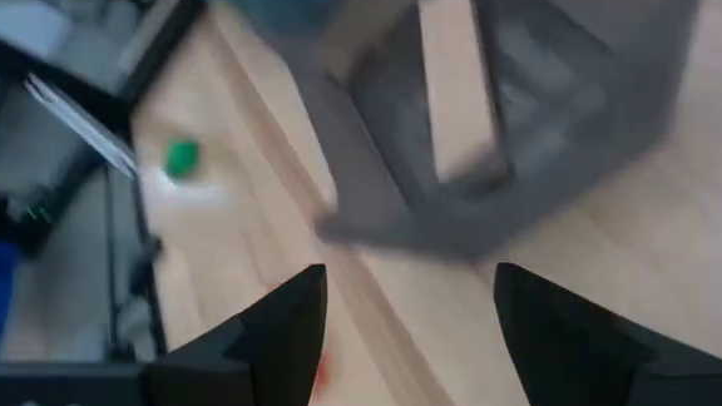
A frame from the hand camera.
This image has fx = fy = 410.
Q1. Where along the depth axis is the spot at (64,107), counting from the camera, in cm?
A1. 48.2 cm

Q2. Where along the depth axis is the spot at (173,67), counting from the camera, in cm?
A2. 52.0 cm

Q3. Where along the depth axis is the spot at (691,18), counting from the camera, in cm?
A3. 15.9 cm

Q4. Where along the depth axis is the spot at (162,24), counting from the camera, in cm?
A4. 53.7 cm

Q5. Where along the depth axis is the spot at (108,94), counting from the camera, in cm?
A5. 52.9 cm

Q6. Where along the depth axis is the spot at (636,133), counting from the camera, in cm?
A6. 15.9 cm

